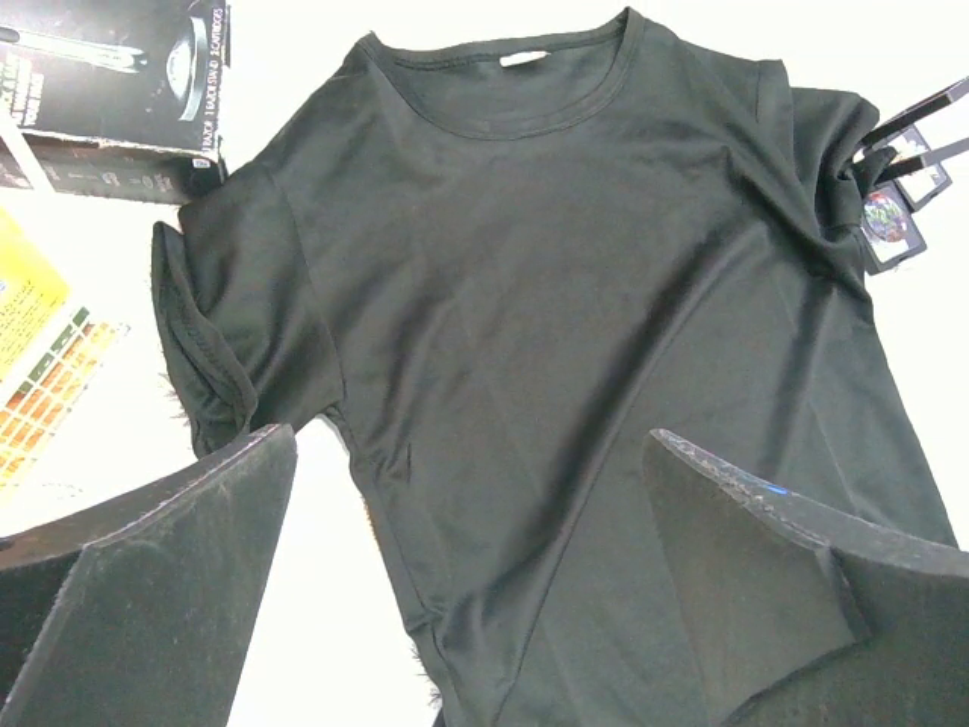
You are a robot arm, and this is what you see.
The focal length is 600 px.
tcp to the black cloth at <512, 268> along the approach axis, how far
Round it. around 21 cm
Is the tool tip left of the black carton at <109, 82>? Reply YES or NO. NO
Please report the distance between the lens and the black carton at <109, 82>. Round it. around 27 cm
